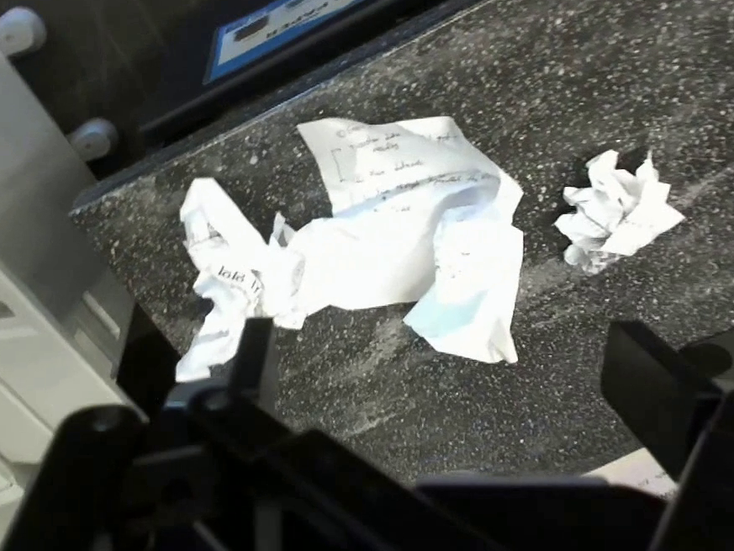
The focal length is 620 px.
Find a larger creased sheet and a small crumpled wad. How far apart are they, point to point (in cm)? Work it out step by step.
Larger creased sheet: at (373, 258), depth ≈ 40.1 cm
Small crumpled wad: at (617, 215), depth ≈ 42.9 cm
Difference across the image ≈ 17.4 cm
Depth difference = 42.9 − 40.1 = 2.8 cm
Distance = √(difference across the image² + depth difference²) = √(17.4² + 2.8²) = 17.6 cm
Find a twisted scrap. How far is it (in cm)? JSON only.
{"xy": [234, 271], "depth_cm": 37.4}
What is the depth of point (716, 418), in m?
0.11
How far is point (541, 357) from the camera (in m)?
0.52
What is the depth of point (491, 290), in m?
0.39
